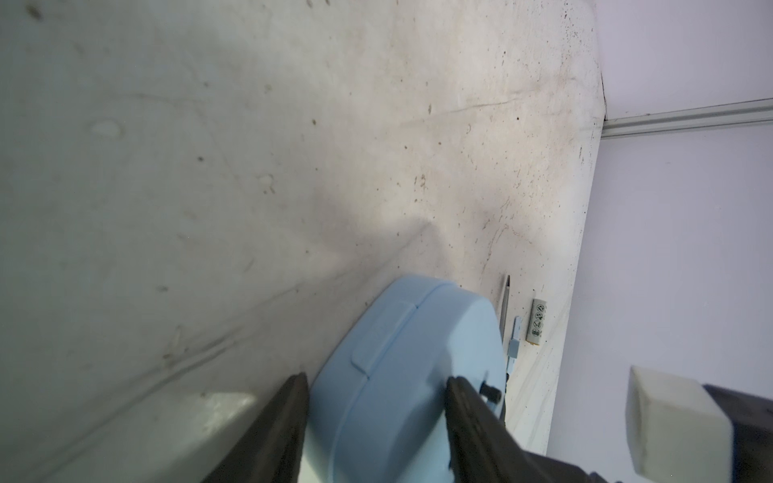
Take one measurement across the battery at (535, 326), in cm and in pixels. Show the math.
Real size ≈ 4.8 cm
Edges: (532, 343), (540, 300)
Size in pixels = √((540 − 532)² + (343 − 300)²) = 44 px
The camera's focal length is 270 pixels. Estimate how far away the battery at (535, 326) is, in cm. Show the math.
Depth = focal length × real size ÷ size in pixels = 270 × 4.8 ÷ 44 = 29.5 cm
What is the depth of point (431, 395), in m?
0.090
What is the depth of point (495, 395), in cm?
12.1
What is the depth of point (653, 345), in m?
0.504
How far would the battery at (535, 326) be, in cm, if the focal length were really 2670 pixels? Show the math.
Depth = focal length × real size ÷ size in pixels = 2670 × 4.8 ÷ 44 = 291.3 cm
